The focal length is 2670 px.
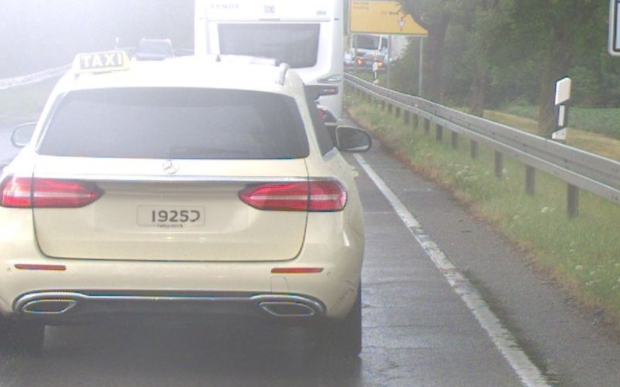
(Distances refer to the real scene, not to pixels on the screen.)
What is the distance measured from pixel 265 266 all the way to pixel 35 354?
1374 millimetres

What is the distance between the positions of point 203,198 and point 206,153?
0.21 meters

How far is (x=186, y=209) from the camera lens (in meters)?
12.2

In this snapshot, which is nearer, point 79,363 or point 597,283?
point 79,363

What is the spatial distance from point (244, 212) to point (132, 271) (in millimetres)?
592

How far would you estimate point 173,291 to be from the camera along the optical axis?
39.8 feet

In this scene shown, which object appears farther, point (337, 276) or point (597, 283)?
point (597, 283)

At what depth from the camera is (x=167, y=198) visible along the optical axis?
12100 mm

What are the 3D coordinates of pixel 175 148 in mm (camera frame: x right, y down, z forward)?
(-614, -206, 12189)

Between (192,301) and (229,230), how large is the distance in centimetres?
37

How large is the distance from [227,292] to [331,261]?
1.64 feet

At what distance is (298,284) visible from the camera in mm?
12116

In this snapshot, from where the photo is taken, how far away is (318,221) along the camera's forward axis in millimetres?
12225

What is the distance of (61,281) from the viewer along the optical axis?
39.7ft

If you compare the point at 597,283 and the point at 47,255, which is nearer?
the point at 47,255

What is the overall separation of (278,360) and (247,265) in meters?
0.45

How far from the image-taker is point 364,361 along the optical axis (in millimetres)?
12960

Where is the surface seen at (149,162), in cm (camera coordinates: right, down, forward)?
(-73, -14, 1212)

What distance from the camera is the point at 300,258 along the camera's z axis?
1222 cm

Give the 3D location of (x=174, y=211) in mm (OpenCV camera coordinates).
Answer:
(-621, 82, 12236)

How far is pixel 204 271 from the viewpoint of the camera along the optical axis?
12.2 metres
